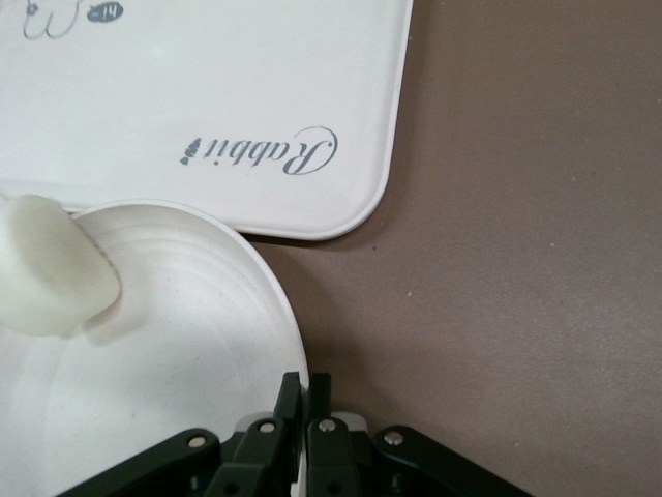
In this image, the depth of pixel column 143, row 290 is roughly 7 inches.
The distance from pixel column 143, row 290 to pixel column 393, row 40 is 7 inches.
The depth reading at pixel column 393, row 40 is 8 inches.
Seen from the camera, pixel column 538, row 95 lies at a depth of 7 inches.
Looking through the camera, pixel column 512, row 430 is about 6 inches away.
